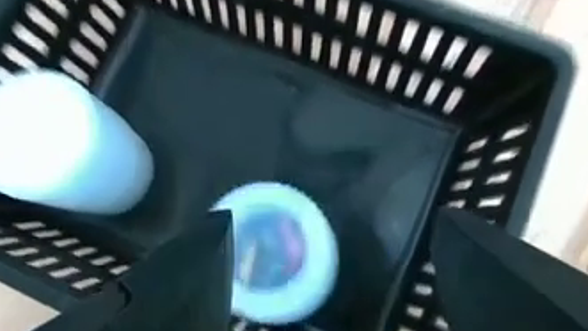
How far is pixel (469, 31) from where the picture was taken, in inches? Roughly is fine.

6 inches

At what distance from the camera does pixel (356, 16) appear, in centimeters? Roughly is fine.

16 centimeters

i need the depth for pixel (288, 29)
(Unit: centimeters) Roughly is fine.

18 centimeters

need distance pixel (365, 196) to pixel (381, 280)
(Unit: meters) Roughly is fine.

0.03 meters

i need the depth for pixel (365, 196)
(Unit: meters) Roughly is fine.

0.19 meters

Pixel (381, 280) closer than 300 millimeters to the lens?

yep

